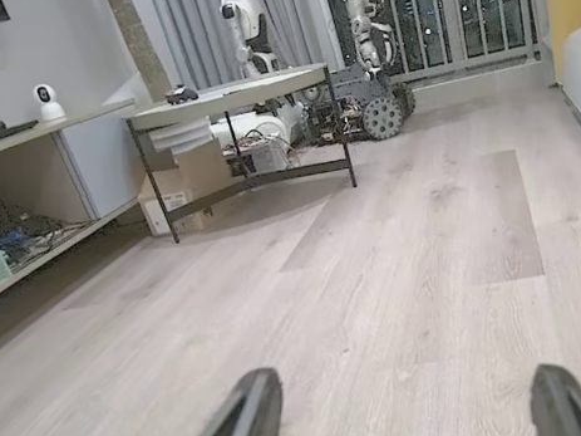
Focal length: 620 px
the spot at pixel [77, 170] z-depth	2.334m
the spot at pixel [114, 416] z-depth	1.316m
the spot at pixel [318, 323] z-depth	1.431m
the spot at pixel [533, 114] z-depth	2.825m
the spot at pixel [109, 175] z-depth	2.463m
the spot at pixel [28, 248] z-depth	2.161m
